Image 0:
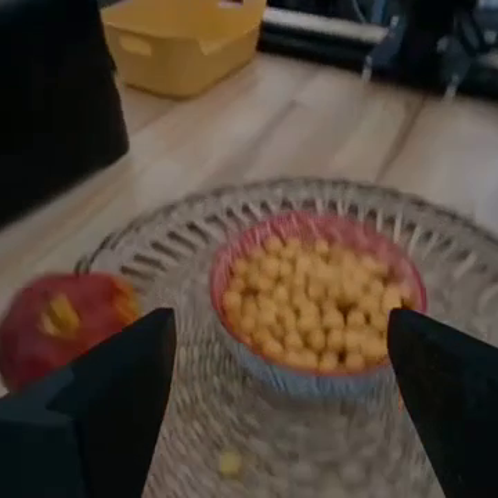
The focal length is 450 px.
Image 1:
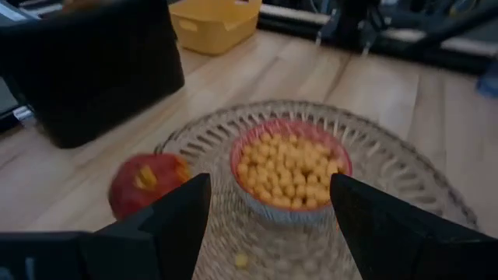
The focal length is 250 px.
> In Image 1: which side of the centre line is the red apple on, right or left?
left
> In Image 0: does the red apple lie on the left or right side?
left
